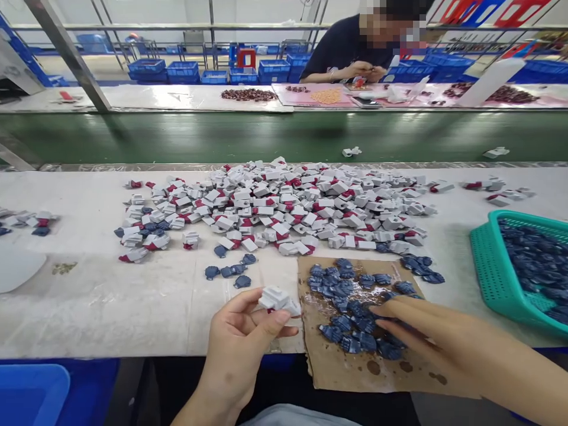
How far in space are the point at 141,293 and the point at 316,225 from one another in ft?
0.916

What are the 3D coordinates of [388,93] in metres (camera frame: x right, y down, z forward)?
(0.387, -0.618, 0.874)

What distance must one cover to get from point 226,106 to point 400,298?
847 millimetres

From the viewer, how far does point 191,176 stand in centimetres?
37.4

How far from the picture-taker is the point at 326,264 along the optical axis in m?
0.301

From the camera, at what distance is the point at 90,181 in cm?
30.0

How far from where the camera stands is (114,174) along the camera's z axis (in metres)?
0.329

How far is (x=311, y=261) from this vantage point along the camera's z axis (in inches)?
11.71

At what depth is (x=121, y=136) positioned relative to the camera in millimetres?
630

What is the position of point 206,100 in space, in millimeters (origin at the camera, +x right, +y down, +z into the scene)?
(-309, -601, 706)

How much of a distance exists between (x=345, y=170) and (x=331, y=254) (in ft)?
0.753

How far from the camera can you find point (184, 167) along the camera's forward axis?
393 millimetres

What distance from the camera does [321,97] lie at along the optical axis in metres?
0.848

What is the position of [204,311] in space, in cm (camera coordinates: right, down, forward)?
(-9.7, 16.3, 21.3)

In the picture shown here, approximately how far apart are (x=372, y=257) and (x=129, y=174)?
509 millimetres

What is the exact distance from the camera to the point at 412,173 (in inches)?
19.91

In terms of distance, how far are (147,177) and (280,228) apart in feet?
1.027

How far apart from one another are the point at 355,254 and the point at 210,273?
0.225m
